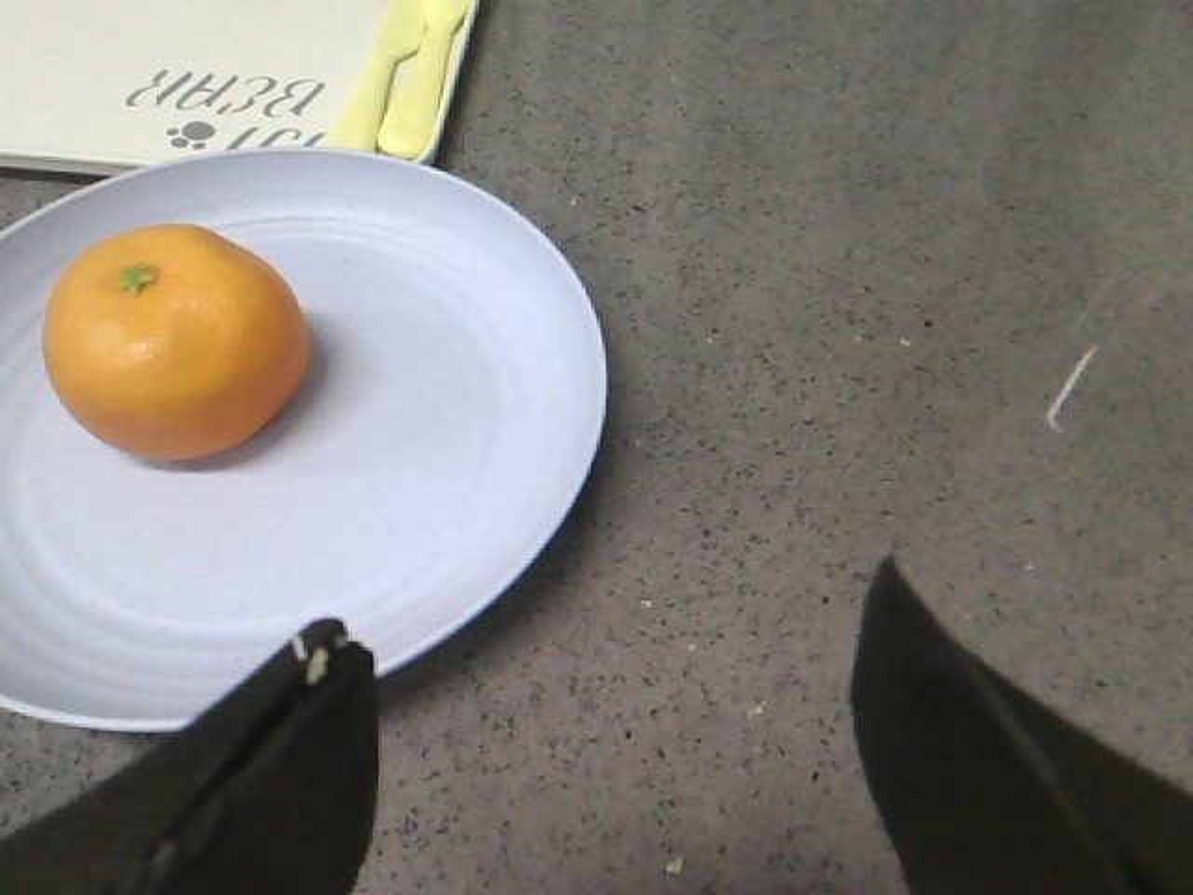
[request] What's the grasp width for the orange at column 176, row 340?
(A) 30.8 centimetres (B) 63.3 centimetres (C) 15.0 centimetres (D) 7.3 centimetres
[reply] (D)
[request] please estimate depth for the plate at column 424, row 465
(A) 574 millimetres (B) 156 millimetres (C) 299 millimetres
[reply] (C)
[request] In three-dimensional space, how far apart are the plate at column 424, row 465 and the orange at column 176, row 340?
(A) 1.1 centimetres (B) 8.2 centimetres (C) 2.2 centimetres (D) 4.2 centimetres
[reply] (B)
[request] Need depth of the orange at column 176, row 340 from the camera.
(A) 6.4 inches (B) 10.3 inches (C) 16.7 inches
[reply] (B)
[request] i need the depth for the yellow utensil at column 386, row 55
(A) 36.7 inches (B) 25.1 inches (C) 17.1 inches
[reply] (C)
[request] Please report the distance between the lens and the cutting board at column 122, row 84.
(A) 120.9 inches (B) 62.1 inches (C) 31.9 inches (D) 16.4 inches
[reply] (D)
